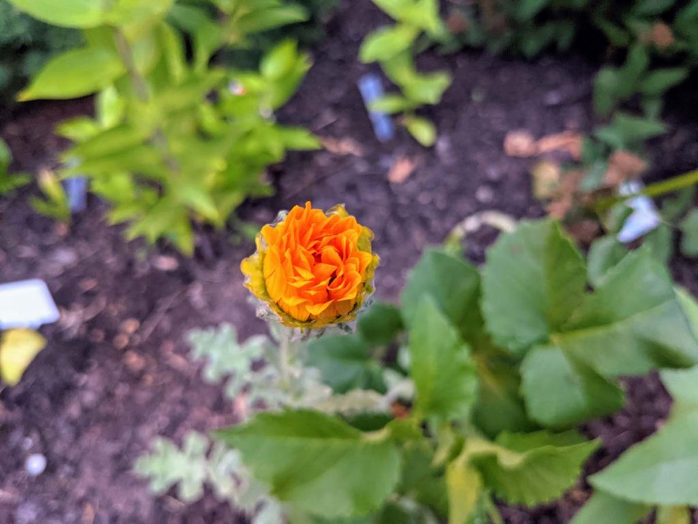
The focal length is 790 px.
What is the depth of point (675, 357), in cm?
32.7
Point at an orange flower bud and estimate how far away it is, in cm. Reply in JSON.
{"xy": [313, 266], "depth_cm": 23.2}
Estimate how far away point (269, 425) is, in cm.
31.6
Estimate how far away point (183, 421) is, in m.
0.458
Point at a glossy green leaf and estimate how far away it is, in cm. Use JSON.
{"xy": [317, 461], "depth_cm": 32.1}
